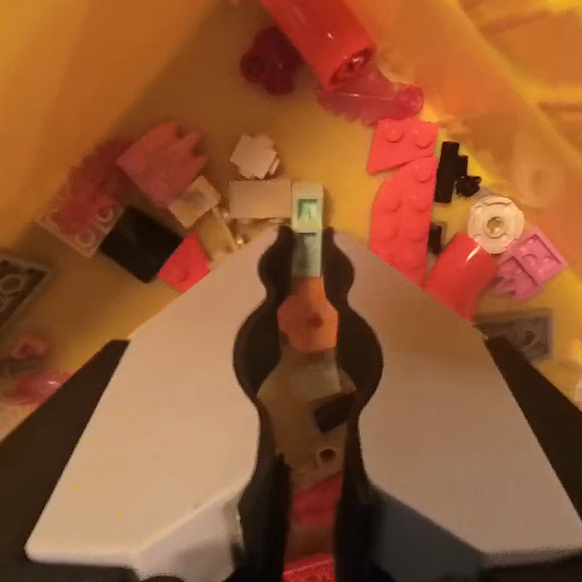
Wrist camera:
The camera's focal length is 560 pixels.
Tell me the distance from the viewpoint to the spot at (534, 462). In centimeters, please. Round it. Format: JSON
Answer:
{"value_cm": 7}
So how far away from us is the small light green plate at pixel (307, 211) in this picture? In centimeters, please. Round it. Format: JSON
Answer:
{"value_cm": 15}
Which one is deeper in the image, the red cylinder at pixel (316, 31) or the spot at (107, 544)? Format: JSON
Answer:
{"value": "red cylinder at pixel (316, 31)"}
